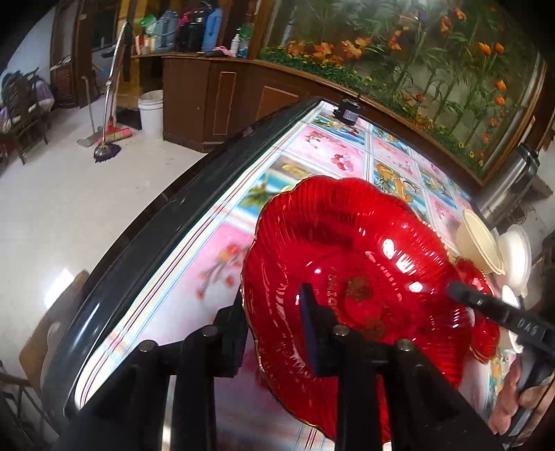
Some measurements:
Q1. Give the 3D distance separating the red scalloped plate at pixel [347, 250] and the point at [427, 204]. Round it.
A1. The distance is about 29 centimetres.

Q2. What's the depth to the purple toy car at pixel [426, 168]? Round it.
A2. I can't see the purple toy car here.

